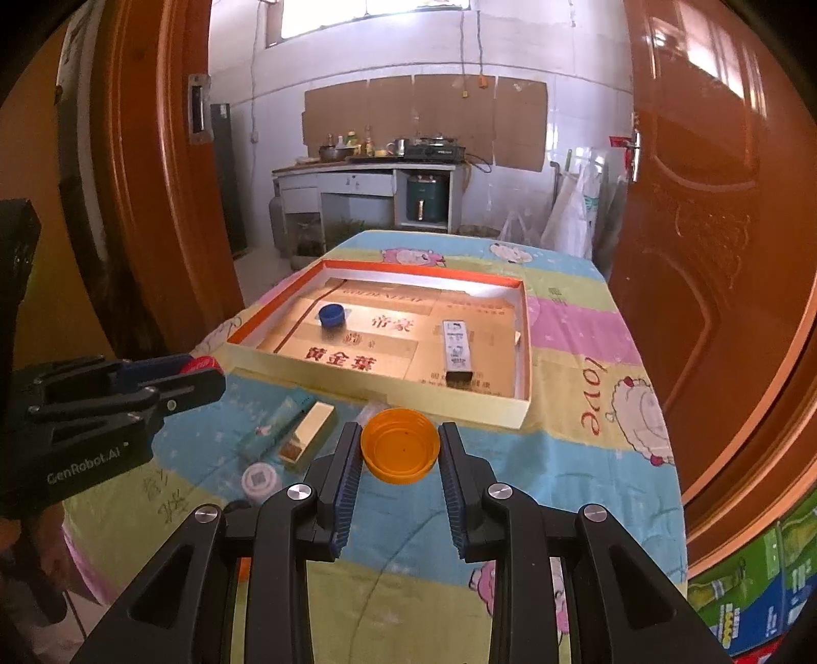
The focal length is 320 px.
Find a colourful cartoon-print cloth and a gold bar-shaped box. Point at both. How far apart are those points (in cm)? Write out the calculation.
Colourful cartoon-print cloth: pixel (577, 450), depth ≈ 22.1 cm
Gold bar-shaped box: pixel (307, 428), depth ≈ 23.1 cm
Gap across the image ≈ 21.7 cm
Depth gap = 23.1 - 22.1 = 1.0 cm
Distance = √(gap across the image² + depth gap²) = √(21.7² + 1.0²) = 21.7 cm
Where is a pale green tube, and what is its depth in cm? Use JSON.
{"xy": [278, 428], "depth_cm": 24.0}
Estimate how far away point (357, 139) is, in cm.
193.4
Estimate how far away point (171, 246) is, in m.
0.284
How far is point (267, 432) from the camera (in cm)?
23.4
